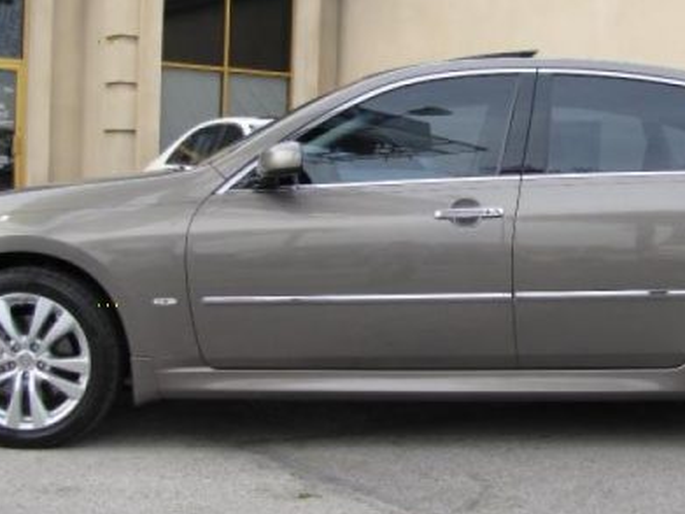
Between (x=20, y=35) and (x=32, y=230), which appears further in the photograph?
(x=20, y=35)

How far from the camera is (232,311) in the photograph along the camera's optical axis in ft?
16.8

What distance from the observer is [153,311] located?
5144 mm

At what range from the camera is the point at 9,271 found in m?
5.26

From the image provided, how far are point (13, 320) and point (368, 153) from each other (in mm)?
1637

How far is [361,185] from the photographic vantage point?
5.20 m

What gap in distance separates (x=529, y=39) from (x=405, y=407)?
386 inches

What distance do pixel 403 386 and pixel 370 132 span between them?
111 cm

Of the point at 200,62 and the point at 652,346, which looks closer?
the point at 652,346

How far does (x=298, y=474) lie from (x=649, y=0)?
10007 mm

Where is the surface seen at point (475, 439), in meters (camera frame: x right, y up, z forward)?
(0.60, -0.82, 5.47)

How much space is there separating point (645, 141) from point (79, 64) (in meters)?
13.6

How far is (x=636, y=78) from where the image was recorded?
5.37 metres

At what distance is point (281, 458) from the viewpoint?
515 cm

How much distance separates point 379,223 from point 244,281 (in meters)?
0.61

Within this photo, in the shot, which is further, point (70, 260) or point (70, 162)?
point (70, 162)

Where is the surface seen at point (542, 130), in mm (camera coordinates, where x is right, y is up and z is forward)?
(870, 550, 5261)

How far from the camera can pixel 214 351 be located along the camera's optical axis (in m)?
5.16

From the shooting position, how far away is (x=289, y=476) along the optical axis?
486cm

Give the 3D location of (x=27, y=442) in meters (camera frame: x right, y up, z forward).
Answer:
(-1.30, -0.77, 5.23)

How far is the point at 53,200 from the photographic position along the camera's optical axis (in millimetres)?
5305
